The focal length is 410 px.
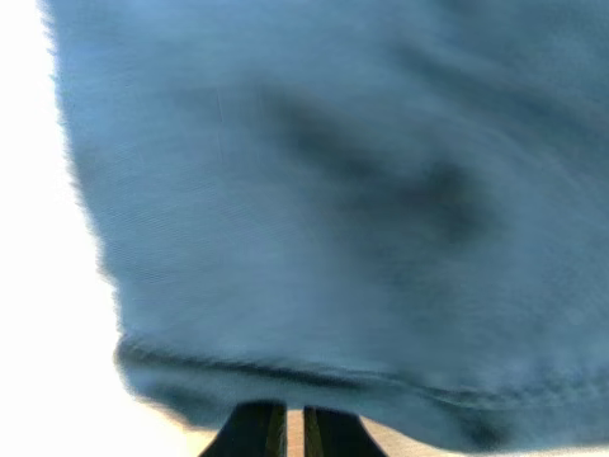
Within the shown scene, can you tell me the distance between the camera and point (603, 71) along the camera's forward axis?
0.396ft

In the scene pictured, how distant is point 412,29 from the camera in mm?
110

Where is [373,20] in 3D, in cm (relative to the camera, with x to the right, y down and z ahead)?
(1.8, -5.4, 10.8)

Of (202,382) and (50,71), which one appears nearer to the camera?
(50,71)

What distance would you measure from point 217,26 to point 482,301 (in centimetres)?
11.4

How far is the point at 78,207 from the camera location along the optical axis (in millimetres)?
106

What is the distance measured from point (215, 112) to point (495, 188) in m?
0.085

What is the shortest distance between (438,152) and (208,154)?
65 mm

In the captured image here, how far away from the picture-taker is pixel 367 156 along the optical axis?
0.382ft

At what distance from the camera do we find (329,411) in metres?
0.066

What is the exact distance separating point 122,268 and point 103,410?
4.5cm

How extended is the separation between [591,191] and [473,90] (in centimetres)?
5.3

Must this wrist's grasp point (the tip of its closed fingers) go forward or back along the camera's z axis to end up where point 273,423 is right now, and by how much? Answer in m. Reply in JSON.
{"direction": "back", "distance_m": 0.029}

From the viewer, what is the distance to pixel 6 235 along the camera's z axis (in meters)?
0.105

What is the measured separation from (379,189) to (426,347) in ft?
0.182

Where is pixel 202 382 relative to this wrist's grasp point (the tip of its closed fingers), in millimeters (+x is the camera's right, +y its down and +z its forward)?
(-28, 12, 26)

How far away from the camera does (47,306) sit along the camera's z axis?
0.363 ft

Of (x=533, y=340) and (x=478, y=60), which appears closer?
(x=478, y=60)

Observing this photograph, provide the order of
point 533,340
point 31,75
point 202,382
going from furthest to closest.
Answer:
1. point 533,340
2. point 202,382
3. point 31,75

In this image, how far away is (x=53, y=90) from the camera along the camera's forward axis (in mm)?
99

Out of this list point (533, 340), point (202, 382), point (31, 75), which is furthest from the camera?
point (533, 340)

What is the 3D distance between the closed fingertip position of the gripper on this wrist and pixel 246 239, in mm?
40

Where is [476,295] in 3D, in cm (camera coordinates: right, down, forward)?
(5.6, 2.2, 13.4)

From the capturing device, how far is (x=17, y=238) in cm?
10.5

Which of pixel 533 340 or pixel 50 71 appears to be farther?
pixel 533 340

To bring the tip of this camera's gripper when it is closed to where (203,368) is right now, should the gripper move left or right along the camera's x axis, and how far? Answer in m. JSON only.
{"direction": "left", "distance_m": 0.027}

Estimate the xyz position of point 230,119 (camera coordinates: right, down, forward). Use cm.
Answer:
(-2.0, -2.9, 10.8)
